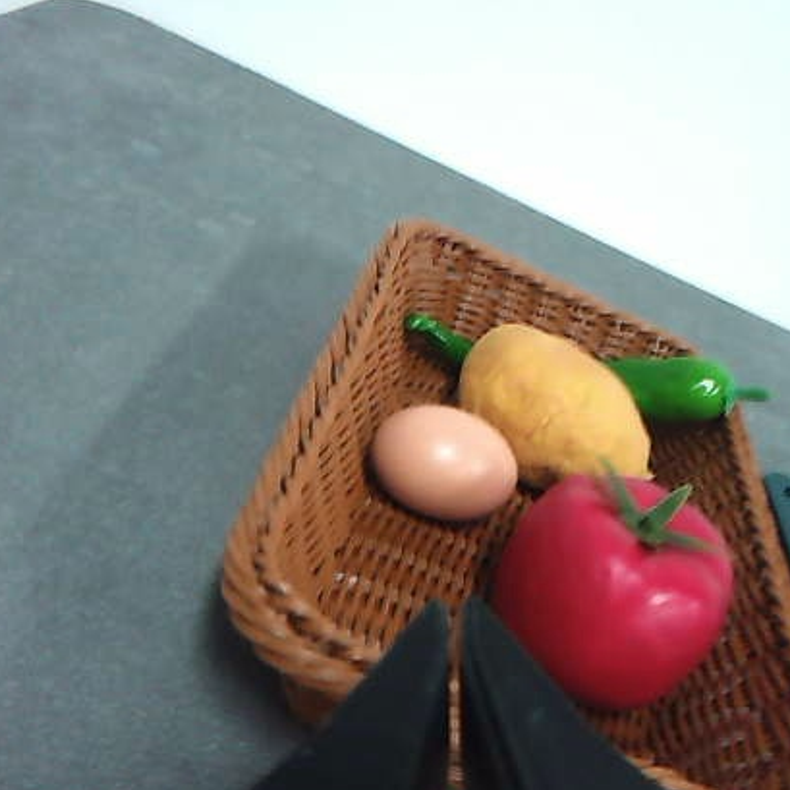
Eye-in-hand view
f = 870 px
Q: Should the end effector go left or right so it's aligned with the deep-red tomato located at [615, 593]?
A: right
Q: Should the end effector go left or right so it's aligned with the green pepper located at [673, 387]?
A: right
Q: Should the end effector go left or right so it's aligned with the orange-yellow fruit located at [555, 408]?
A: right
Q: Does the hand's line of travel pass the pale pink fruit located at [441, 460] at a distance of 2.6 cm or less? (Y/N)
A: N
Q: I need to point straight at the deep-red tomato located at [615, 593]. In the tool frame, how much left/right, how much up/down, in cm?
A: 4.8 cm right, then 7.5 cm down
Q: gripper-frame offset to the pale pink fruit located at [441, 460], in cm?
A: 0.6 cm left, then 6.1 cm down, then 19.8 cm forward
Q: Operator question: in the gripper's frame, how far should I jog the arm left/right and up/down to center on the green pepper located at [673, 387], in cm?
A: 10.4 cm right, then 6.4 cm down
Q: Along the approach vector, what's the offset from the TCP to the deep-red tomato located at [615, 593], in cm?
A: about 12.8 cm
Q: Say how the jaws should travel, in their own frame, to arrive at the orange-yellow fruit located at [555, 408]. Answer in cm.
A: 4.1 cm right, then 5.4 cm down, then 23.7 cm forward
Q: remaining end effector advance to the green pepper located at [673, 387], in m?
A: about 0.294 m
